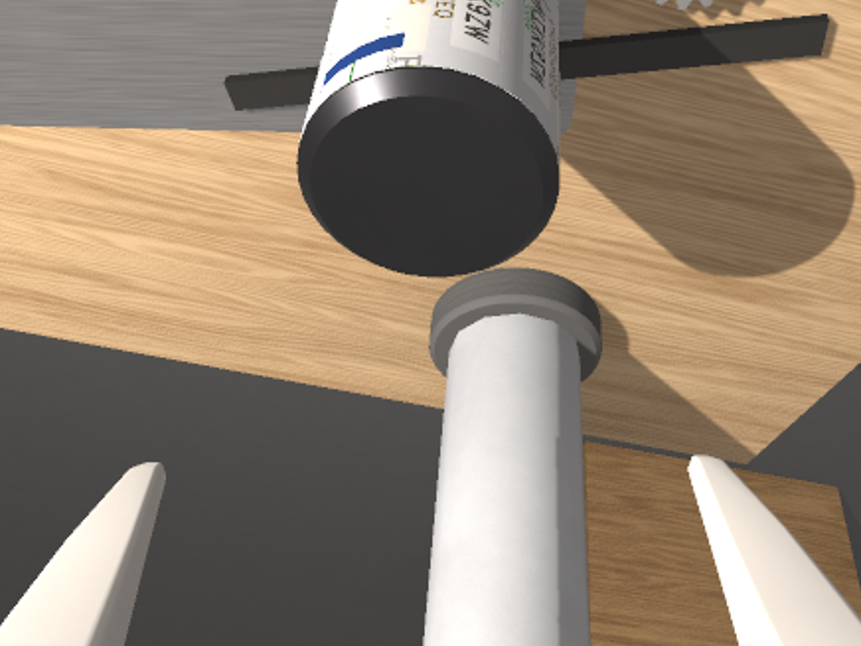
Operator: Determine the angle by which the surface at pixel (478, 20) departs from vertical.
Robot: 0°
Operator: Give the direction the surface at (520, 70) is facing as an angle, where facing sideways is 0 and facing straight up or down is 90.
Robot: 0°
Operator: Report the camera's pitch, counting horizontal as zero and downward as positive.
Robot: 39°
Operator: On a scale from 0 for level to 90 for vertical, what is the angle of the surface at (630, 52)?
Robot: 1°
